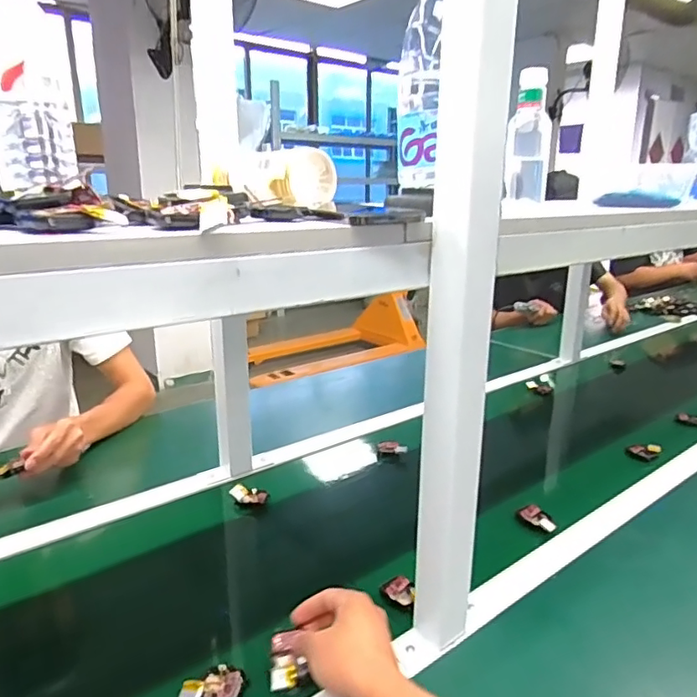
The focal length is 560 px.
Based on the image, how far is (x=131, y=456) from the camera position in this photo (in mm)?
983

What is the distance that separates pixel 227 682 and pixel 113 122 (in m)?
2.583

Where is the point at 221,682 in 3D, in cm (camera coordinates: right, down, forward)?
(-11.5, 30.4, 51.1)

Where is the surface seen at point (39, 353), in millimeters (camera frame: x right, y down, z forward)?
(-558, 10, 1016)

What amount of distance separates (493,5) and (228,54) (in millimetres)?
436

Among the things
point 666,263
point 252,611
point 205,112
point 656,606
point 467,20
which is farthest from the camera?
point 666,263

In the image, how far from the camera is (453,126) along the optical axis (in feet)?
1.429

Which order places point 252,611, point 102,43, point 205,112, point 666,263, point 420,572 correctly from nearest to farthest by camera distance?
point 420,572 → point 205,112 → point 252,611 → point 666,263 → point 102,43

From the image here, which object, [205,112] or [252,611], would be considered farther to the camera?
[252,611]

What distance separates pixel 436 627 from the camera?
0.553 metres

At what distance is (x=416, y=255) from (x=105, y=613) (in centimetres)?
96.1

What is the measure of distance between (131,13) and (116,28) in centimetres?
8.6

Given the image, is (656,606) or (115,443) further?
(115,443)

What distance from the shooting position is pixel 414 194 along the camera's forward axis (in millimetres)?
546

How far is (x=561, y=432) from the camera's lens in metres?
1.422

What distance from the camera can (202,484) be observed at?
851 millimetres

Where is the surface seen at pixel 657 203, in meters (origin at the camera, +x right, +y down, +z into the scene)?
(0.408, -0.192, 0.743)

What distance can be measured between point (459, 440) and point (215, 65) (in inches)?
22.53

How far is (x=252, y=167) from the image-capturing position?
0.646 metres

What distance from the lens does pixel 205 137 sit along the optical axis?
2.480ft

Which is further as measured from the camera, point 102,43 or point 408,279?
point 102,43

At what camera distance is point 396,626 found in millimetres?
585

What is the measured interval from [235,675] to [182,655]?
2.154 feet
